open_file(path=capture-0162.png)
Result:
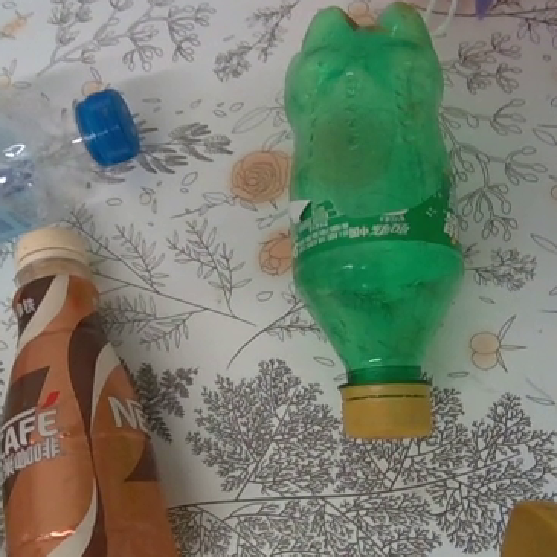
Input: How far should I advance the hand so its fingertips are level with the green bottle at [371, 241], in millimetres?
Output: 117mm
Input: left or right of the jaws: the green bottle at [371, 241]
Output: Right
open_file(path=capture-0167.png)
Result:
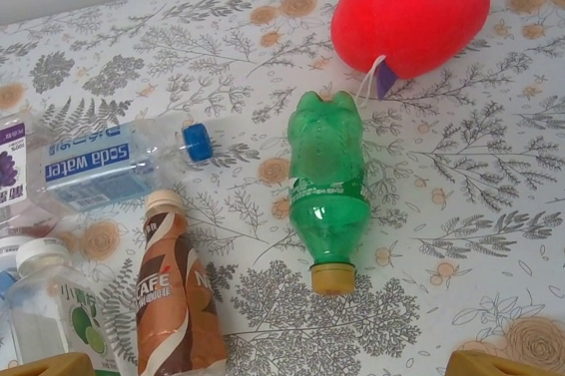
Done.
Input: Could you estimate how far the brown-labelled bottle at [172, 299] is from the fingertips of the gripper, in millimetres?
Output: 189mm
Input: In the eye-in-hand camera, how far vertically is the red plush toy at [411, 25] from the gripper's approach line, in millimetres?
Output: 79mm up
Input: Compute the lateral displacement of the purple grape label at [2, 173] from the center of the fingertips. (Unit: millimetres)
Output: 252mm to the left
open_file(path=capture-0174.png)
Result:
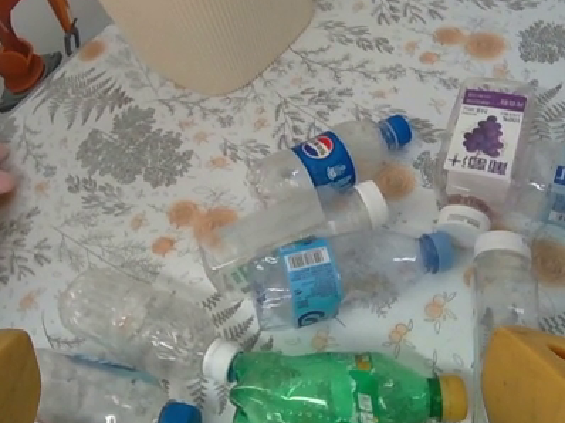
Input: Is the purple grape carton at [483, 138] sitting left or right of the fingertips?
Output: Right
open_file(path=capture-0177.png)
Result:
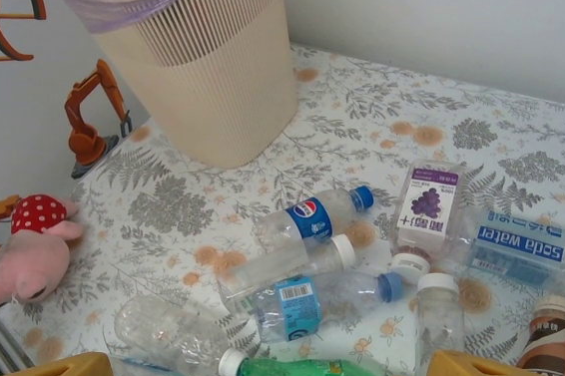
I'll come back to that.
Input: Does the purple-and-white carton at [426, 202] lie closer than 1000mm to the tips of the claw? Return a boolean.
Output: True
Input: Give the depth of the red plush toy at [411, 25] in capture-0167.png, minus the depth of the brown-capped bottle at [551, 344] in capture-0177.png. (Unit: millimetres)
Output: -52mm
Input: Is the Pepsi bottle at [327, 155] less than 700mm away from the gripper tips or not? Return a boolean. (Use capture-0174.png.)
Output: True
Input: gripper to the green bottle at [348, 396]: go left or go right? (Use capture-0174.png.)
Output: Right
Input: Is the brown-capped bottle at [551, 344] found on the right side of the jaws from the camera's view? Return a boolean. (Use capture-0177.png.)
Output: True
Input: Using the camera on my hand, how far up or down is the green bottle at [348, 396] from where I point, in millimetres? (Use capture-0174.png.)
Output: 236mm down
